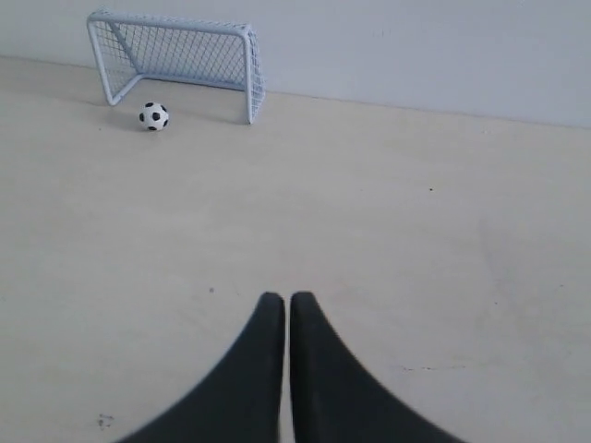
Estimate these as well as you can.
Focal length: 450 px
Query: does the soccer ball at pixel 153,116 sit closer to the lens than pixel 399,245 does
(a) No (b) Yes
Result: a
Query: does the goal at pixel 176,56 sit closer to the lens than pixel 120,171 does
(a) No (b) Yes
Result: a
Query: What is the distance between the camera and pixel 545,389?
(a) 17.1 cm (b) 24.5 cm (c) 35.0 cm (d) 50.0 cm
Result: c
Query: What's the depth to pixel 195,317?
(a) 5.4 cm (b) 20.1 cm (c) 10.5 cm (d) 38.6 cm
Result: d
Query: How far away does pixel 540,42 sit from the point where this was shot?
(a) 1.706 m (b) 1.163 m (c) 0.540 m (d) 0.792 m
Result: c
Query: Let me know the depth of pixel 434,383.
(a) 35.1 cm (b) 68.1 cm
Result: a
